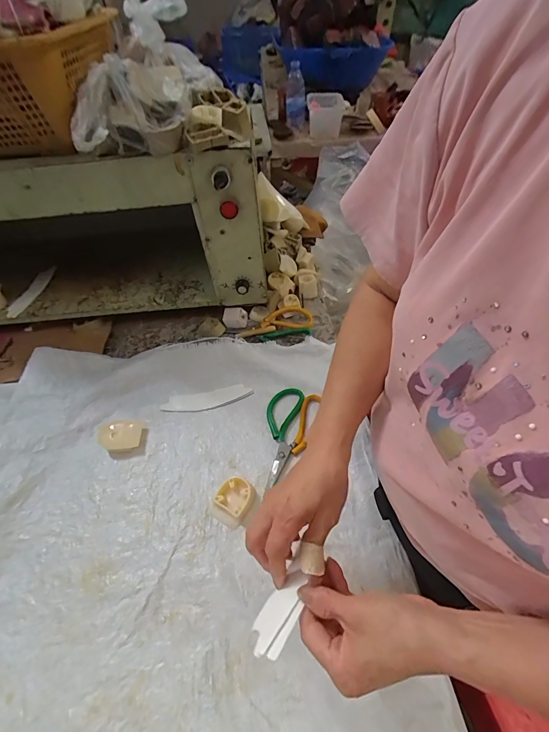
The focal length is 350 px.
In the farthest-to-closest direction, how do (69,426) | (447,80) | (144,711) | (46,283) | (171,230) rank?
1. (171,230)
2. (46,283)
3. (69,426)
4. (144,711)
5. (447,80)

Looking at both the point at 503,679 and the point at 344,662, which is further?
the point at 344,662

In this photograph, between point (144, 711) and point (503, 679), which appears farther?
point (144, 711)

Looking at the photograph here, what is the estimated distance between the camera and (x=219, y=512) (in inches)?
19.07

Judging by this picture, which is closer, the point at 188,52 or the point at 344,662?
the point at 344,662

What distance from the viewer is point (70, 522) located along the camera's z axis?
49.2 centimetres

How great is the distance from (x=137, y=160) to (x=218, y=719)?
26.74 inches

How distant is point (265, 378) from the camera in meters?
0.623

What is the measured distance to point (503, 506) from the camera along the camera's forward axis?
18.9 centimetres

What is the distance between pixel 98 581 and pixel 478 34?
622 mm

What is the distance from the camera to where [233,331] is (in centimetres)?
70.7

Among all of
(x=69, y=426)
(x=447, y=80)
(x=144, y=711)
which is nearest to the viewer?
(x=447, y=80)

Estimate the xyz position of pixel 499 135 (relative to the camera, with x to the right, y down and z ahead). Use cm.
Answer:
(11.9, -12.2, 18.3)

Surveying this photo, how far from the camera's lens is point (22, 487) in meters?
0.507

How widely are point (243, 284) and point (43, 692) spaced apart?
0.608m

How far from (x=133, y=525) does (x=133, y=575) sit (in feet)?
0.207

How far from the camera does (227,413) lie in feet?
1.930

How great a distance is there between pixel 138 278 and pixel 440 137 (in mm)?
668

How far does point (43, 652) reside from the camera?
1.319 ft

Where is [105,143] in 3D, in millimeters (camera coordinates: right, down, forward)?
(-219, -289, 449)

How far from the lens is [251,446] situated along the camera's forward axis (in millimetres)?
548

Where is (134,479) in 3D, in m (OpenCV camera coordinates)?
(-0.212, 0.172, 0.525)

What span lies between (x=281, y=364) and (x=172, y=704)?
46.8 cm
